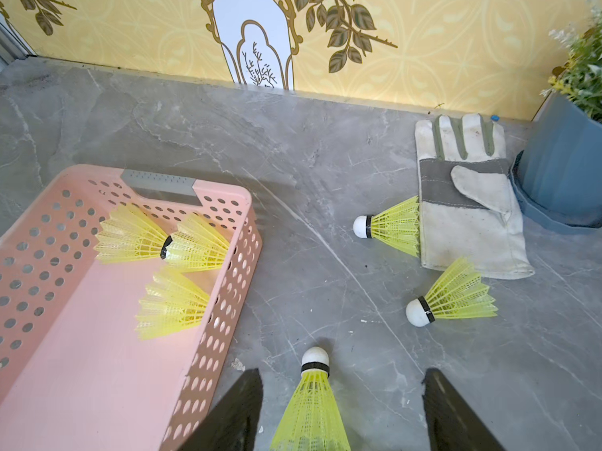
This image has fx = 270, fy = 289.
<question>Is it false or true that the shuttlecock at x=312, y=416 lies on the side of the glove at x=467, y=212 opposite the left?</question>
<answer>false</answer>
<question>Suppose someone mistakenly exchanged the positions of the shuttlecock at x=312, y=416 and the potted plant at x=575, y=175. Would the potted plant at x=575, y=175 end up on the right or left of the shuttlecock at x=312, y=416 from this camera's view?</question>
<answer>left</answer>
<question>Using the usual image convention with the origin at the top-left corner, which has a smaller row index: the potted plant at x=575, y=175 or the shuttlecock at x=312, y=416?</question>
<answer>the potted plant</answer>
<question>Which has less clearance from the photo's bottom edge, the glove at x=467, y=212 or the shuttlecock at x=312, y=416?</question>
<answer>the shuttlecock</answer>
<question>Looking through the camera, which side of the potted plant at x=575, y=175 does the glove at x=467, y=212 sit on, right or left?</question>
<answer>left</answer>
